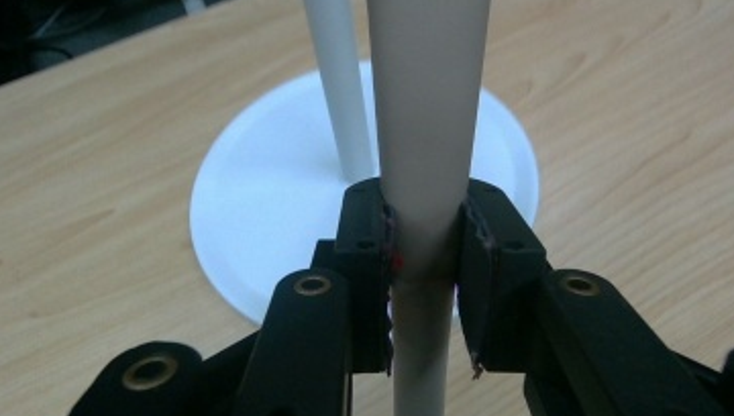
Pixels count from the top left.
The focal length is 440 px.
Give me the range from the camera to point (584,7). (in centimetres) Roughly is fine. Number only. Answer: 35
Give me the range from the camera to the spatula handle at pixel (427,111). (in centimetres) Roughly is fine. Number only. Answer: 7
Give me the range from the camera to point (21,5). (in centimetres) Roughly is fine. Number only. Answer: 157
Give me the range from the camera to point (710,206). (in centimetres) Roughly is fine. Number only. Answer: 24
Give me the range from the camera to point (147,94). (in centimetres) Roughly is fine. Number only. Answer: 35
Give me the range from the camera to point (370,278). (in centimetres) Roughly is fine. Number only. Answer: 8
